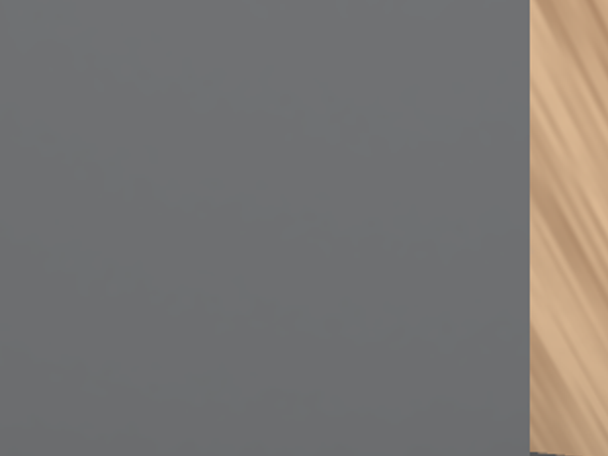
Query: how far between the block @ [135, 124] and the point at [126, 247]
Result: about 0.6 centimeters
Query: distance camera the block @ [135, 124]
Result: about 5.6 centimeters
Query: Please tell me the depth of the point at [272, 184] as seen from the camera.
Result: about 5.7 centimeters
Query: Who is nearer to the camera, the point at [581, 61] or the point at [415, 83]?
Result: the point at [415, 83]
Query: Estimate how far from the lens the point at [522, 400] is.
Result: about 6.1 centimeters
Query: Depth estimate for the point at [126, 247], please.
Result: about 5.8 centimeters
